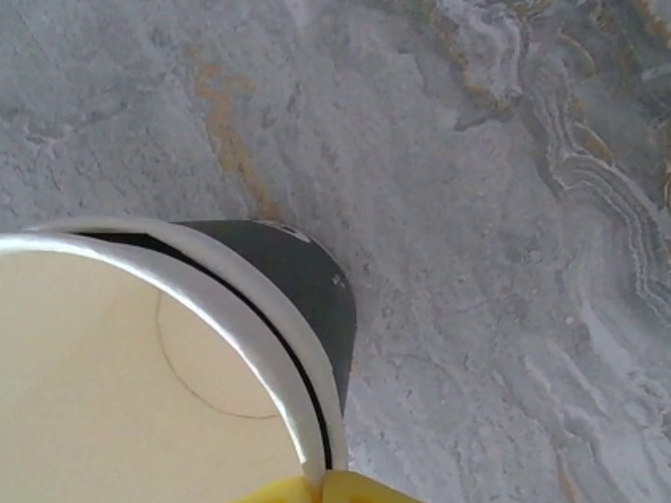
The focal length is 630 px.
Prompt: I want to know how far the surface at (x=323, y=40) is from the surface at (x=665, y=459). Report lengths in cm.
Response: 18.1 centimeters.

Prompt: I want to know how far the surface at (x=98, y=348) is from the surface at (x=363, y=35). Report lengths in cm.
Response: 12.9 centimeters.

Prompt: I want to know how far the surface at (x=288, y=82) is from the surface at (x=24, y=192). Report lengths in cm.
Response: 10.7 centimeters.

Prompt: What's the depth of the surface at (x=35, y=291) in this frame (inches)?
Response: 4.9 inches.

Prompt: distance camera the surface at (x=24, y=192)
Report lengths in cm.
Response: 22.7 centimeters.

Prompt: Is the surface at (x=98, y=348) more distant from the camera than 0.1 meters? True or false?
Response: True.

